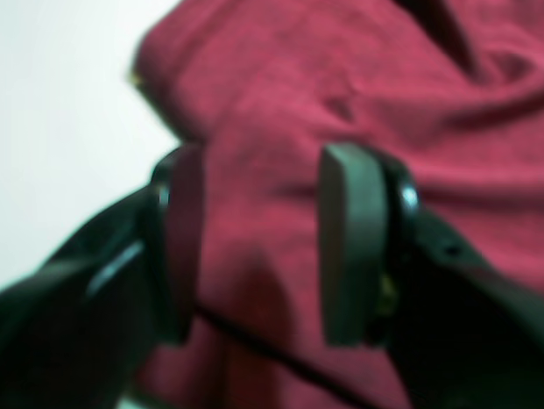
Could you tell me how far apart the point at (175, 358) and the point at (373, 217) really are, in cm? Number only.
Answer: 7.9
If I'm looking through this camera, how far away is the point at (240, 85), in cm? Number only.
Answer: 16.8
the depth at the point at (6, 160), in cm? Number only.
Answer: 15.9
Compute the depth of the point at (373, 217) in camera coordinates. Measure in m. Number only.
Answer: 0.089
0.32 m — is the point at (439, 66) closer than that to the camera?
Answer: Yes.
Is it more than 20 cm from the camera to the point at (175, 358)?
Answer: No.
